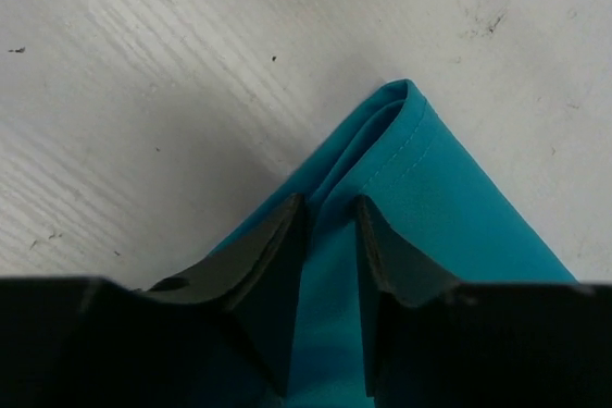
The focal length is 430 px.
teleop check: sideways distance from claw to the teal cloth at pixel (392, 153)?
right: 2.2 centimetres

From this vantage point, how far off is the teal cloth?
approximately 15.9 centimetres

